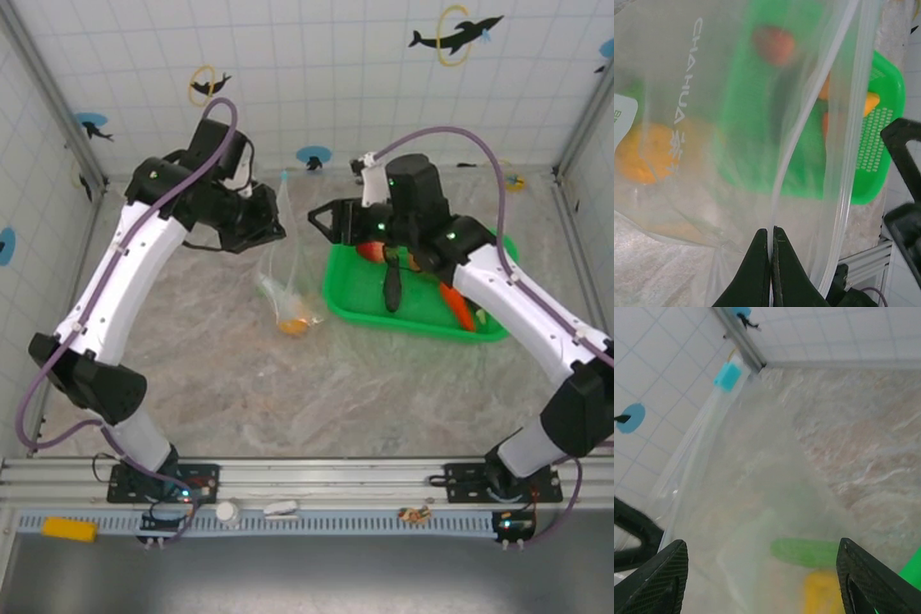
Input: In a straight line, how far is the citrus located at x=824, y=592 from the fingertips? Answer in a sentence.
Output: From the end effector fingertips to the citrus located at x=824, y=592 it is 316 millimeters.
